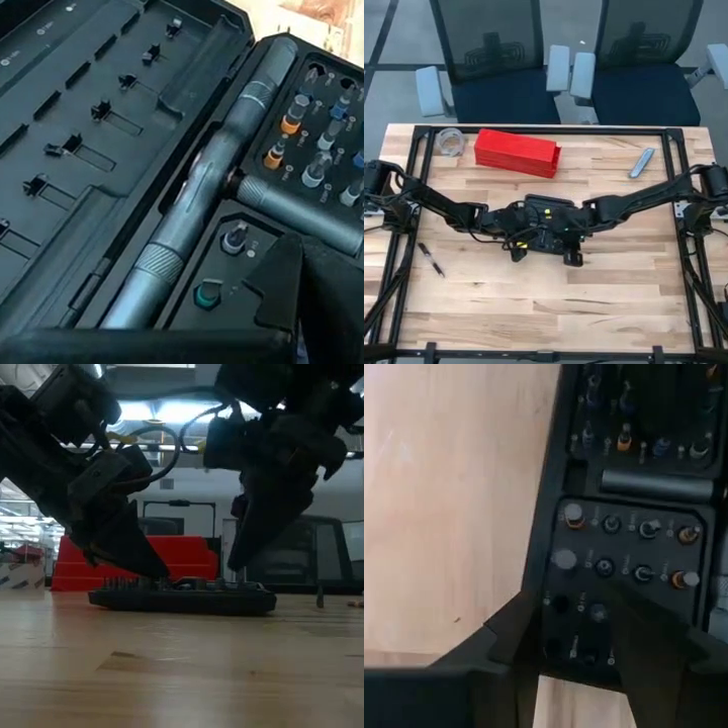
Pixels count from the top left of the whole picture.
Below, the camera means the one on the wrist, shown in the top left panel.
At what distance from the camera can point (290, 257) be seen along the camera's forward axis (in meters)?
0.084

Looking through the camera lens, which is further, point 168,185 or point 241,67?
point 241,67

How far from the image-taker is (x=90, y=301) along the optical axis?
0.368ft

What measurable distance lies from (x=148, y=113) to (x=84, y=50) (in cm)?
4.1

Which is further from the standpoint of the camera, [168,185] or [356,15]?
[356,15]

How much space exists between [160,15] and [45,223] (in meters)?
0.108

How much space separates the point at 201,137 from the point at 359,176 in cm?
5.9

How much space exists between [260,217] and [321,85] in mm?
69

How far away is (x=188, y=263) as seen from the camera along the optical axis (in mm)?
115

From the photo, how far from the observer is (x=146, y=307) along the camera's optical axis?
10.6 centimetres

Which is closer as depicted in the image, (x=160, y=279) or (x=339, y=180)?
(x=160, y=279)

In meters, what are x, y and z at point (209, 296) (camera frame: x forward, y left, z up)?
(0.109, -0.008, -0.032)

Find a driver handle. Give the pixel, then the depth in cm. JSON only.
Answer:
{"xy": [186, 217], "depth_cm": 11.8}

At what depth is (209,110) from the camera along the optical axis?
0.489ft

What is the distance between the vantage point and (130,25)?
6.98 inches

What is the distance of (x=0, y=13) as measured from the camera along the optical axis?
0.165 metres

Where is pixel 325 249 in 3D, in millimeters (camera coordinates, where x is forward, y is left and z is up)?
(88, -34, -16)

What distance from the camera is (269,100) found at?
0.147 metres
